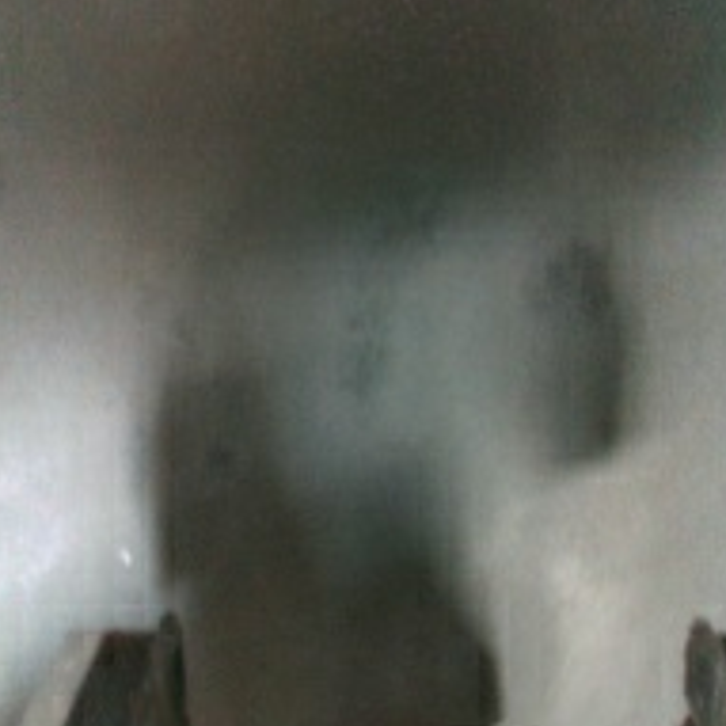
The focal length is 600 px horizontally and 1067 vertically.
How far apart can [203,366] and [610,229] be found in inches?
2.40

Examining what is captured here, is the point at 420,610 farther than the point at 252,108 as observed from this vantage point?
Yes

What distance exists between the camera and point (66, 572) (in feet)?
0.305

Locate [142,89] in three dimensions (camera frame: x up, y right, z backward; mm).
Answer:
(20, -28, -79)

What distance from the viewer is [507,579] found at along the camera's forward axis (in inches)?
3.97

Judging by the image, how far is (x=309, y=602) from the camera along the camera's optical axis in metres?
0.098

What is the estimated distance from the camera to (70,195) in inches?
3.19

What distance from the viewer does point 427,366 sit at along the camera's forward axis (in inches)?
3.57

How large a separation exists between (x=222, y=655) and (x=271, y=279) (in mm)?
37

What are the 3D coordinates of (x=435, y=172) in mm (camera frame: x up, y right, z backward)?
(15, 10, -84)

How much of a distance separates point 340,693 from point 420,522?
2.2 cm

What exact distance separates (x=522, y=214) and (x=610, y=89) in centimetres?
1.5

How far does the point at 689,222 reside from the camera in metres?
0.089

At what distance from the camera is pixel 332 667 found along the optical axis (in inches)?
3.99

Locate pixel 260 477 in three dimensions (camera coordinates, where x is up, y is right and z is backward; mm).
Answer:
(-10, -16, -92)

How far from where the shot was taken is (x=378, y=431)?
0.303 ft

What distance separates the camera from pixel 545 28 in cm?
8.1

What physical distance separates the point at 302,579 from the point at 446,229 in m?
0.039

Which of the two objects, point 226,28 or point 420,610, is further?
point 420,610

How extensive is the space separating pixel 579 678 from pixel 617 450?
0.085ft
